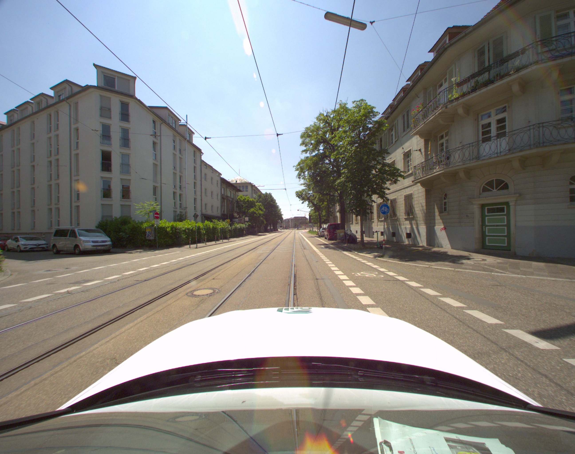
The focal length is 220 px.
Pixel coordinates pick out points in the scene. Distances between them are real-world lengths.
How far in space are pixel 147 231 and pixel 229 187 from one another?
40219mm

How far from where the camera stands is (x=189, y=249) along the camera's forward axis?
1767cm

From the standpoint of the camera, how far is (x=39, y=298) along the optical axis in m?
4.92

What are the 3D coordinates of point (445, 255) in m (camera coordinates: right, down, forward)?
(7.89, 1.51, 11.02)

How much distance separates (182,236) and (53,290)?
1601cm

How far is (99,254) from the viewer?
15.8 metres

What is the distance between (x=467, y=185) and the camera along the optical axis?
1151 cm

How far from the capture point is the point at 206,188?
41252 mm

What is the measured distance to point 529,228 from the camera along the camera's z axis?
952 centimetres

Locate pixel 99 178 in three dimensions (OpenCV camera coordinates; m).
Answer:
(-18.97, -4.63, 21.30)

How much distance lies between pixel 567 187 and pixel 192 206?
3863 centimetres

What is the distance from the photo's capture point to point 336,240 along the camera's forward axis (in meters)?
22.5

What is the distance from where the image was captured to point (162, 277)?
6.97m

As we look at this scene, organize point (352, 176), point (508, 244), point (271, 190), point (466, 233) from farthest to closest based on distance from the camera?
1. point (271, 190)
2. point (352, 176)
3. point (466, 233)
4. point (508, 244)

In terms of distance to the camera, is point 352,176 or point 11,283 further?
point 352,176

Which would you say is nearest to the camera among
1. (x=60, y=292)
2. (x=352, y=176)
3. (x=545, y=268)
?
(x=60, y=292)

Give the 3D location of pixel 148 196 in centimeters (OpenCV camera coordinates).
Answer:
(-1657, -332, 2497)

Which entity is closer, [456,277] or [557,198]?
[456,277]

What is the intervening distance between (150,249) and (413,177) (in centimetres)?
2115

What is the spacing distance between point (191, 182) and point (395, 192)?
30.8 meters

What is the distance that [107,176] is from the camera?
21.6 metres

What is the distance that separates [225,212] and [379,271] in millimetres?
49754

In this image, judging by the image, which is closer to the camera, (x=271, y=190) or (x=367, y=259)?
(x=367, y=259)
